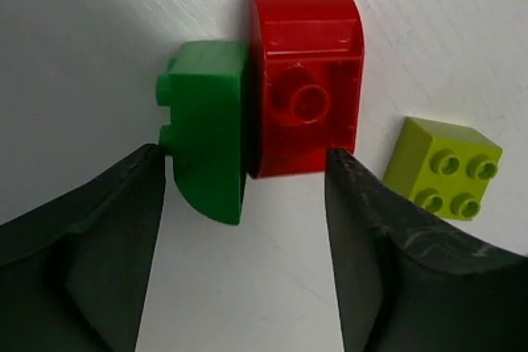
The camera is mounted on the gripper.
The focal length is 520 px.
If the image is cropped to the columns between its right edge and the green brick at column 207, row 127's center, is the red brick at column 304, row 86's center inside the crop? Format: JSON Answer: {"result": "yes"}
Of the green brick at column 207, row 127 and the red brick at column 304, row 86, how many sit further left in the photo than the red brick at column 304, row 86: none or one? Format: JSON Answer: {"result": "one"}
